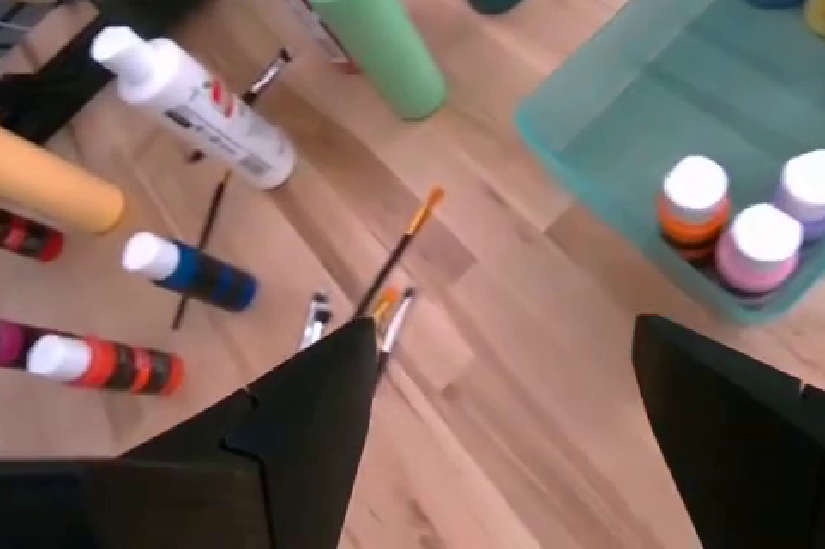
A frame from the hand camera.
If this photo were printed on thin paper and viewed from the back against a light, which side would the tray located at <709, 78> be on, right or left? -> left
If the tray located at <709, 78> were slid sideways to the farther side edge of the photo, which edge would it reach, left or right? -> left
